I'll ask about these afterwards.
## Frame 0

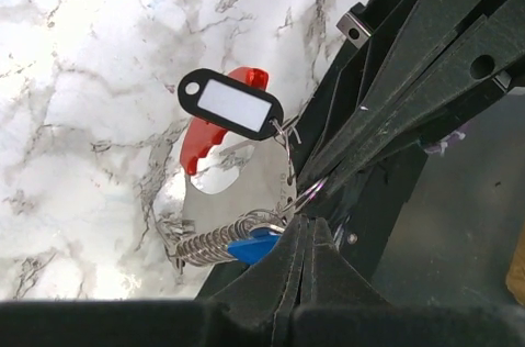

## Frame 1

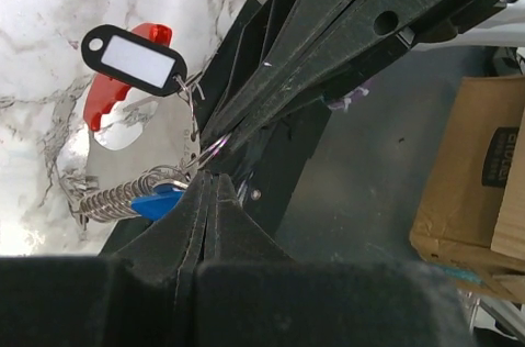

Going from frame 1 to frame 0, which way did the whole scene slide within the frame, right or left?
right
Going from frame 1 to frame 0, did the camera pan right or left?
left
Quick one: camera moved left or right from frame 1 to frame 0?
left
